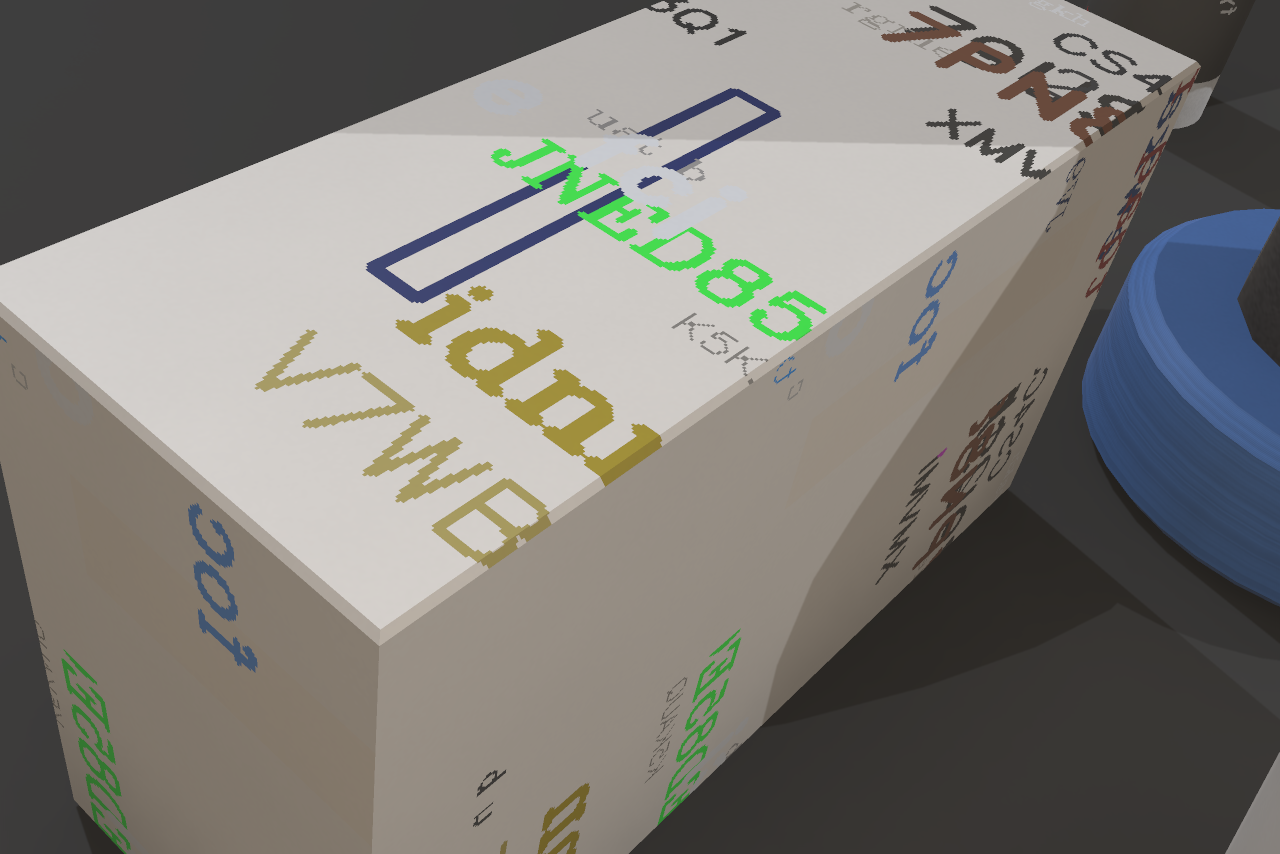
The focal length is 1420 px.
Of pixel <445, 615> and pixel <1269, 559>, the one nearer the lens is pixel <445, 615>.
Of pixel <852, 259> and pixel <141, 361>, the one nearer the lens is pixel <141, 361>.
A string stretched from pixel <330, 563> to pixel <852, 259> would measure 3 in.
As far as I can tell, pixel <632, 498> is 6 in from the camera.
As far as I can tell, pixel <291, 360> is 6 in from the camera.
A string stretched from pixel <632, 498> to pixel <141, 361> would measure 2 in.
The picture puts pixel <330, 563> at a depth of 5 in.
